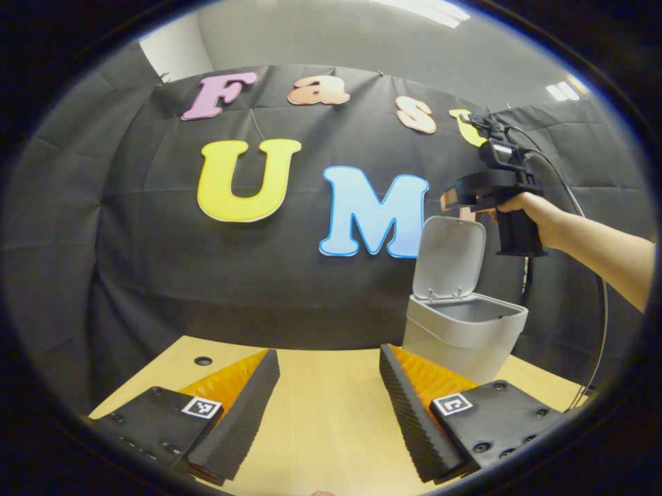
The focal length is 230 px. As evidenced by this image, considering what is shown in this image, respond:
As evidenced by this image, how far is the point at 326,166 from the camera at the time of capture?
2.239ft

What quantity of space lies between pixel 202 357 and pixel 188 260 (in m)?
0.353

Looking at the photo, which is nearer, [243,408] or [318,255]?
[243,408]

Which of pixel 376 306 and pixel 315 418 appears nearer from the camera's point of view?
pixel 315 418

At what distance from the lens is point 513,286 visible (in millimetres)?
742

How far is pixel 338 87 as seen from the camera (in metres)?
0.690

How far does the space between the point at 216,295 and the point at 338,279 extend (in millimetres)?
396

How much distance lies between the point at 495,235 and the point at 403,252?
41.0 cm

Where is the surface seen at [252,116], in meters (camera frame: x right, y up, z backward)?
(-0.279, 0.544, -0.627)

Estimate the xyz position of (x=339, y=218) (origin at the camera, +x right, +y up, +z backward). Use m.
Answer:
(0.027, 0.105, -0.686)

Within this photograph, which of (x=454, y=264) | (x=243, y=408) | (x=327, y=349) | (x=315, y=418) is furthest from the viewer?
(x=327, y=349)

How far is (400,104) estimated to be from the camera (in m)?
0.722

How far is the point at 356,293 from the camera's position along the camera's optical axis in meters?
0.704

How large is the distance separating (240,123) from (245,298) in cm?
68.5

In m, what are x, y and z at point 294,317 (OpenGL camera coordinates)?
(-0.116, -0.254, -0.667)

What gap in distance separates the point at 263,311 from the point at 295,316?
10.3 centimetres

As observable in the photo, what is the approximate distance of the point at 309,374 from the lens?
52.6 cm

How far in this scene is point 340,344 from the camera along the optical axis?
0.699 m

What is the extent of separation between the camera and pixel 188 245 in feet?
1.940

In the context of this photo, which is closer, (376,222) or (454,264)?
(454,264)

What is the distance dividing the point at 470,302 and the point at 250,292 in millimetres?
635

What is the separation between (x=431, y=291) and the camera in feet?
1.599

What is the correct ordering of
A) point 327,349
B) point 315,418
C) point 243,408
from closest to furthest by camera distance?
point 243,408 < point 315,418 < point 327,349
